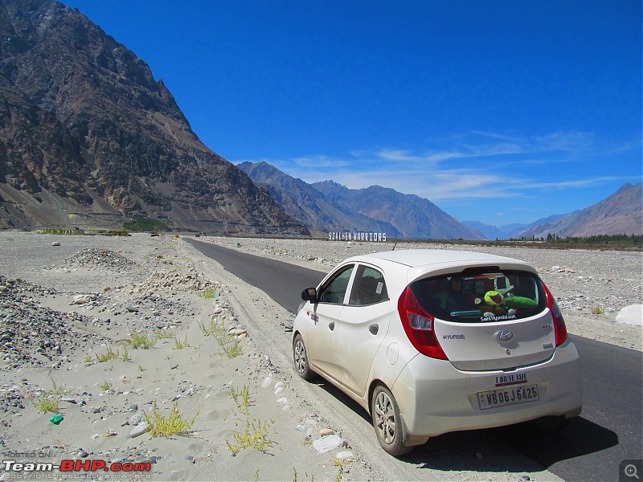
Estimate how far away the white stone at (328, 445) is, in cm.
444.5
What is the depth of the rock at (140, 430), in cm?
496.9
